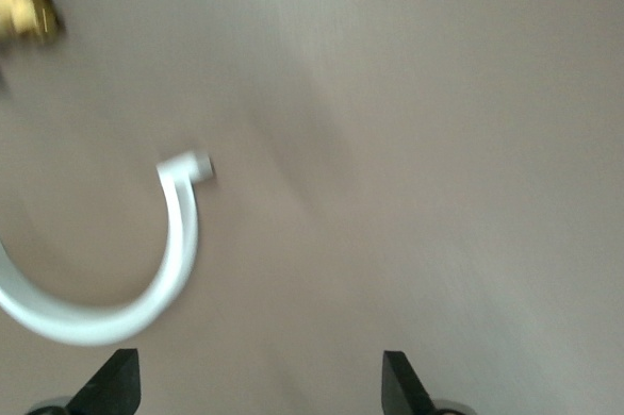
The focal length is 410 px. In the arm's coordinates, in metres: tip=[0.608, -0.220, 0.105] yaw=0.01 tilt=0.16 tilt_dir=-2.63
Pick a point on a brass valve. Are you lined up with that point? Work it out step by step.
Brass valve: pixel (12, 10)
Where the gripper would land: (295, 283)
Offset right in the image ~ -0.163 m
Offset up in the image ~ 0.174 m
Image right, in the arm's axes = (cos(yaw), sin(yaw)) = (cos(0.01), sin(0.01)) = (1.000, 0.010)
Image up, in the arm's axes = (-sin(yaw), cos(yaw)) = (-0.010, 1.000)
Move = offset right * image right + offset up * image up = -0.163 * (1.000, 0.010) + 0.174 * (-0.010, 1.000) = (-0.165, 0.172) m
New position = tip + move = (0.608, -0.220) + (-0.165, 0.172) = (0.443, -0.048) m
Distance to move = sqrt((-0.165)**2 + 0.172**2) = 0.238 m
Lined up (within 0.02 m)? 0.238 >= 0.02, so no
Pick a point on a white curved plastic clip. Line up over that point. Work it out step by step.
White curved plastic clip: pixel (64, 321)
Where the gripper would land: (295, 283)
Offset right in the image ~ -0.159 m
Offset up in the image ~ -0.026 m
Image right, in the arm's axes = (cos(yaw), sin(yaw)) = (cos(0.01), sin(0.01)) = (1.000, 0.010)
Image up, in the arm's axes = (-sin(yaw), cos(yaw)) = (-0.010, 1.000)
Move = offset right * image right + offset up * image up = -0.159 * (1.000, 0.010) + (-0.026) * (-0.010, 1.000) = (-0.159, -0.028) m
New position = tip + move = (0.608, -0.220) + (-0.159, -0.028) = (0.449, -0.248) m
Distance to move = sqrt((-0.159)**2 + (-0.028)**2) = 0.161 m
Lined up to begin with (within 0.02 m)? 0.161 >= 0.02, so no
